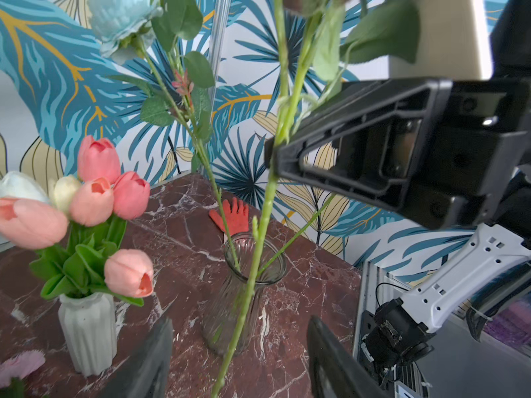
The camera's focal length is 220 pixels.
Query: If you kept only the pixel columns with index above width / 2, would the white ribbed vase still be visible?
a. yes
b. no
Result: b
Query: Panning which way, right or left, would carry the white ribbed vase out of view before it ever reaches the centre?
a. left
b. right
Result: b
